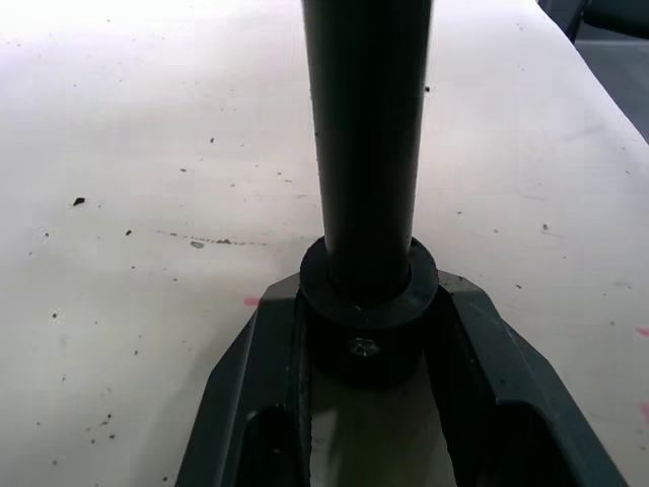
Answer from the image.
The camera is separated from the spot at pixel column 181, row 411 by 88 millimetres.
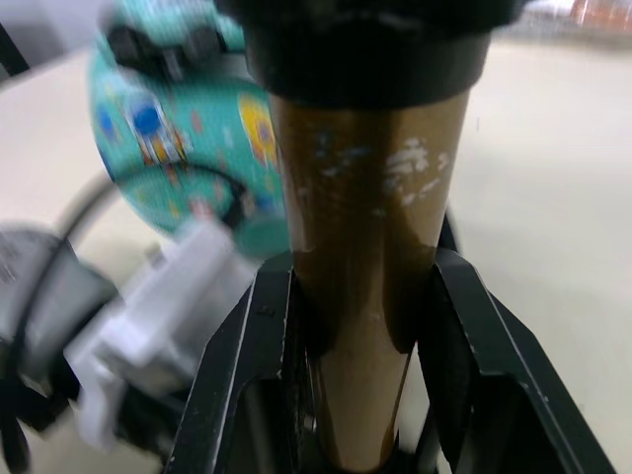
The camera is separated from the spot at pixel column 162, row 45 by 134 millimetres.
